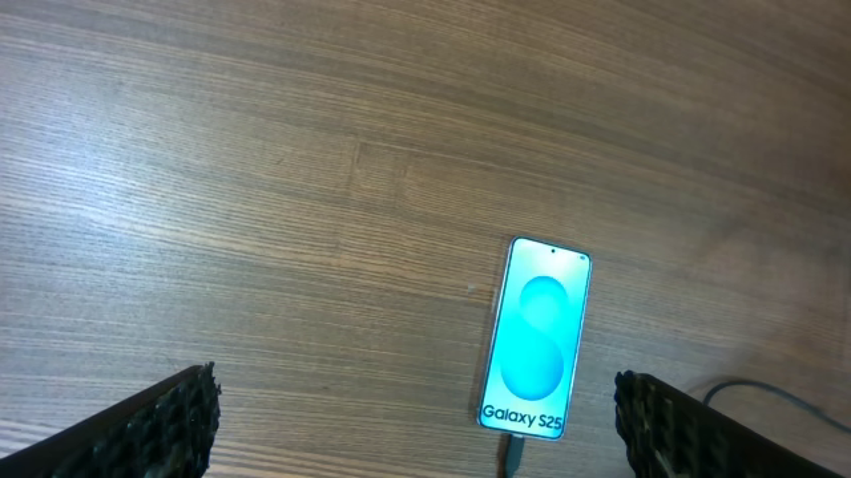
Tell me how much farther the gripper must advance to line up with the phone at (527, 391).
=> roughly 17.0 cm
Which side would I find the phone at (527, 391) on relative to my fingers, left or right?
=> right
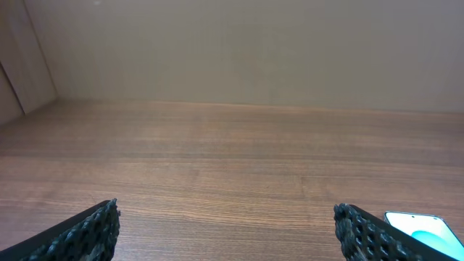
Tell me how much farther the gripper must advance to line up with the phone at (425, 227).
=> roughly 13.5 cm
Which side would I find the phone at (425, 227) on relative to my fingers, left or right?
=> right
